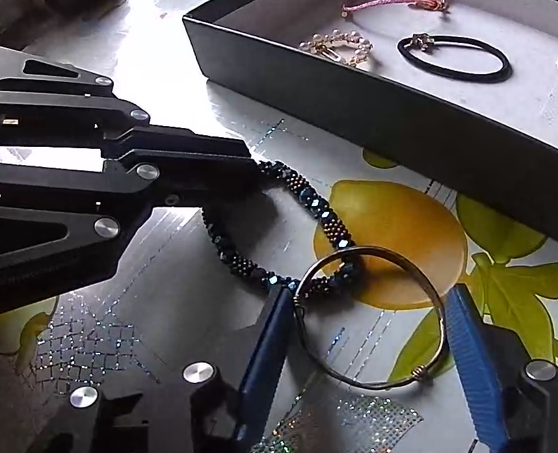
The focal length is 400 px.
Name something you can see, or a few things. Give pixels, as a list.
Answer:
- silver bangle (372, 319)
- beaded bracelet (267, 228)

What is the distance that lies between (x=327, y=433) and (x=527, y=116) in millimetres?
161

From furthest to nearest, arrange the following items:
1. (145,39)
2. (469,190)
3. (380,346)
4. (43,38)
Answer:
(43,38)
(145,39)
(469,190)
(380,346)

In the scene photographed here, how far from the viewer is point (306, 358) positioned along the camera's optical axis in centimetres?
12.2

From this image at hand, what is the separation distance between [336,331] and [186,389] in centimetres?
6.0

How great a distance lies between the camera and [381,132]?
0.150 m

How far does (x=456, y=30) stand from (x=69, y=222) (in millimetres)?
231

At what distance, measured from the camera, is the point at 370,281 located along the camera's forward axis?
0.132 metres

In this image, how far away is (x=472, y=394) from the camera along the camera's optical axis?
8.2cm

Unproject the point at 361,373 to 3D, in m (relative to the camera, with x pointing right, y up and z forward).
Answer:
(0.024, -0.045, 0.115)

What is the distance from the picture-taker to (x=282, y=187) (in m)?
0.163

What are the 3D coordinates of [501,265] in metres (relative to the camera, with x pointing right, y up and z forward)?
(0.077, -0.015, 0.124)

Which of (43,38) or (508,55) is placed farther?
(43,38)

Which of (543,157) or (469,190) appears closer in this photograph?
(543,157)

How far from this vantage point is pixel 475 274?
0.409ft

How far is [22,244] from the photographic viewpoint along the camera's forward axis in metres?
0.096

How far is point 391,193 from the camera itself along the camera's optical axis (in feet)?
0.495

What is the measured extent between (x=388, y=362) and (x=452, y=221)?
59 mm
